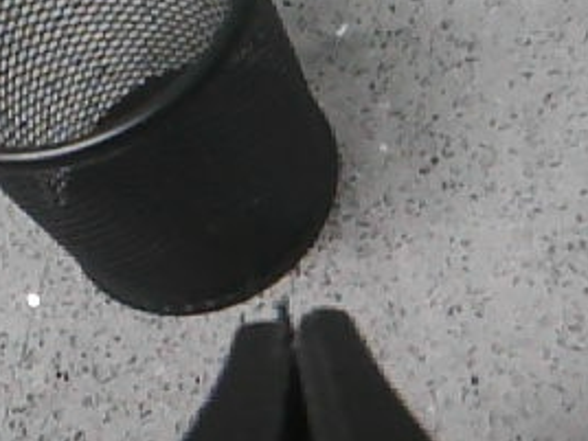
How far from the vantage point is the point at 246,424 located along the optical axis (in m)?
0.091

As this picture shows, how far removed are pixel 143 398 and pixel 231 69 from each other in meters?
0.104

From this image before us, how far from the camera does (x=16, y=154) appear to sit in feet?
0.690

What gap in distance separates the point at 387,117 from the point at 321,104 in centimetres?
2.1

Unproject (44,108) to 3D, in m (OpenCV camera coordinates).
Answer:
(-0.069, -0.031, 0.298)

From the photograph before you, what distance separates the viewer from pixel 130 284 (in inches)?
10.96

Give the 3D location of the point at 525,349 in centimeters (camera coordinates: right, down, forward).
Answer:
(5.6, 3.1, 26.6)

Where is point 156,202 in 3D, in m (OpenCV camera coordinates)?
(-0.030, -0.004, 0.237)

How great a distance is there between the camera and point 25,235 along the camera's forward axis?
0.315m

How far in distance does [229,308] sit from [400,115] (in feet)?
0.237

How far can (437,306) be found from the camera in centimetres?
27.6

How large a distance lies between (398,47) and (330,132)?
0.036m

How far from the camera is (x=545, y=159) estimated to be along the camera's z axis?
0.938ft

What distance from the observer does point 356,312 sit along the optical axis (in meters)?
0.281

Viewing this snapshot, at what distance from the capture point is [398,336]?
0.903 feet

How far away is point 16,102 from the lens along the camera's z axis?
28.5 centimetres

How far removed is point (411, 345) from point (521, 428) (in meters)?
0.033
